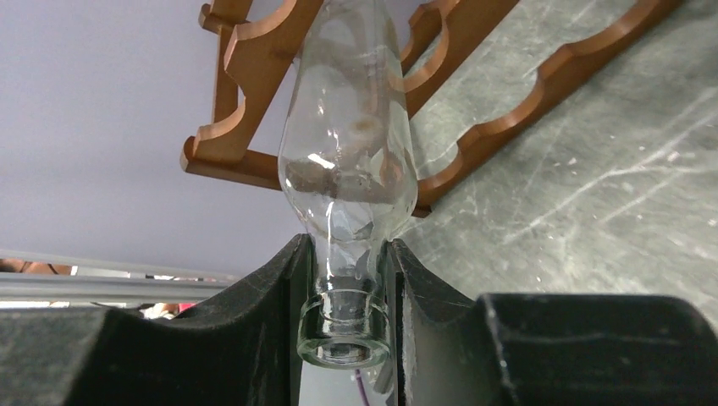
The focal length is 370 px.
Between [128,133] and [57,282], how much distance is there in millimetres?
256

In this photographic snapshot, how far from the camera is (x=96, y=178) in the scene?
0.534 meters

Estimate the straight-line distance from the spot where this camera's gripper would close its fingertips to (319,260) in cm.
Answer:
2.2

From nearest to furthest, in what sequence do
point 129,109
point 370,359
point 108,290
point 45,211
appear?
point 370,359 → point 129,109 → point 45,211 → point 108,290

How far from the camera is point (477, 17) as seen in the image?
0.235 m

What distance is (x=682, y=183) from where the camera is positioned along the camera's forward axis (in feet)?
0.780

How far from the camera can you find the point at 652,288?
0.792 ft

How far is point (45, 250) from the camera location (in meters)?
0.577

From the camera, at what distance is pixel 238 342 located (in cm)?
6.2

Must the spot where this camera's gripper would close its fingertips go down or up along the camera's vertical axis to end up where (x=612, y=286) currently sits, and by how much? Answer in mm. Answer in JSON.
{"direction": "down", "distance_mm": 42}

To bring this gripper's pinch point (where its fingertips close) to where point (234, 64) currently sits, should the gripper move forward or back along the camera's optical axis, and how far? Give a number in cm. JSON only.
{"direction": "forward", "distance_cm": 8.4}

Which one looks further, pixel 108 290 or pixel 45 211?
pixel 108 290

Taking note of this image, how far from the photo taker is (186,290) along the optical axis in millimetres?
653

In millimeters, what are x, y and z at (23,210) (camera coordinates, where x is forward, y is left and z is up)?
(528, 498, -13)

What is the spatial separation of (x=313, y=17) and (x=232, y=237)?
1.743 feet

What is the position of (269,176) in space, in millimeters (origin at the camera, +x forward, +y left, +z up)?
(338, 88, 23)

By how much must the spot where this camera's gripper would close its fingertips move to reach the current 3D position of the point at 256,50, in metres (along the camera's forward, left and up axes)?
(0.079, 0.062, 0.113)

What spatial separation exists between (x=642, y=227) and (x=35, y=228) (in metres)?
0.755

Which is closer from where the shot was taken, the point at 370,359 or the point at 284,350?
the point at 284,350

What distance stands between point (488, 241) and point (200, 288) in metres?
0.537

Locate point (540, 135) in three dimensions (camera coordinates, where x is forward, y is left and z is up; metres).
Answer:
(0.331, -0.158, 0.059)

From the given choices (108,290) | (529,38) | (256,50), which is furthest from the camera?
(108,290)

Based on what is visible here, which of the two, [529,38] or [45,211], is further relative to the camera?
[45,211]

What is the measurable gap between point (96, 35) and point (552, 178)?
0.524m

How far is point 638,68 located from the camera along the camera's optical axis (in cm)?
27.2

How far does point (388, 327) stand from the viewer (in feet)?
0.411
